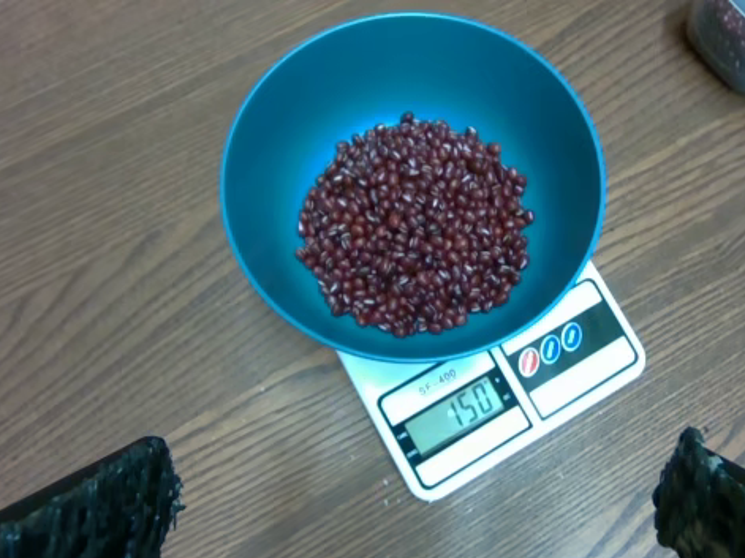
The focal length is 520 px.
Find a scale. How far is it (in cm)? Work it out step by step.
Location: (462, 410)
Opposite edges: (379, 431), (617, 305)
Size in the image = √((617 − 379)² + (431 − 305)²) = 269 px
Physical size ≈ 15.2 cm
Depth = focal length × physical size / size in the image = 520 × 15.2 / 269 = 29.4 cm
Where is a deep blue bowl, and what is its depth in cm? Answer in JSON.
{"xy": [434, 65], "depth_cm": 27.1}
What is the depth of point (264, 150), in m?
0.249
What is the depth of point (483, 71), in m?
0.265
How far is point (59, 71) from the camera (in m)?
0.353
